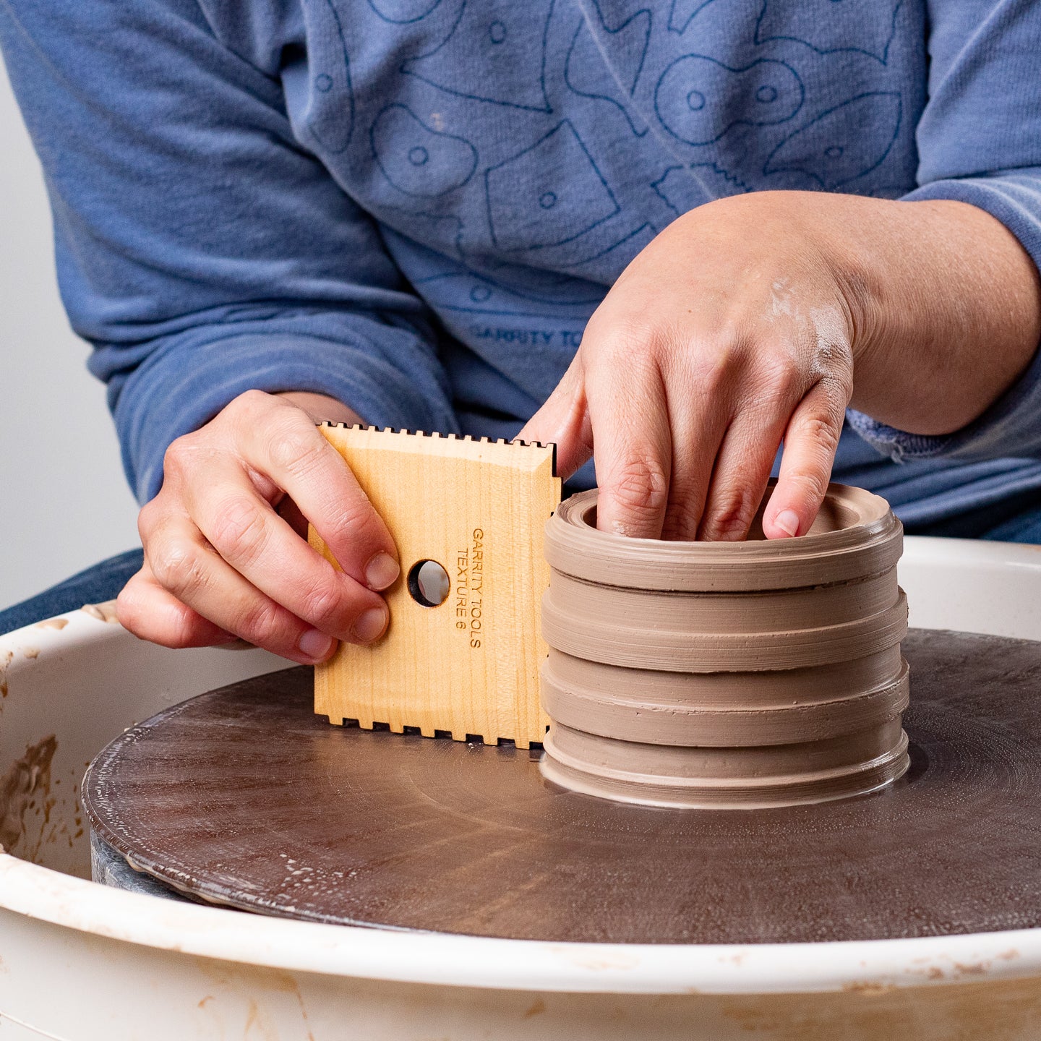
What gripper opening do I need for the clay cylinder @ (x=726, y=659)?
10.5 centimeters.
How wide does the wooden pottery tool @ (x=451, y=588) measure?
9.8 centimeters.
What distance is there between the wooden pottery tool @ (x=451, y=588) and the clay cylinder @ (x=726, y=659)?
12.1 centimeters.
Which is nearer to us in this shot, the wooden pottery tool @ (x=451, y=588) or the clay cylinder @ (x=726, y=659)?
The clay cylinder.
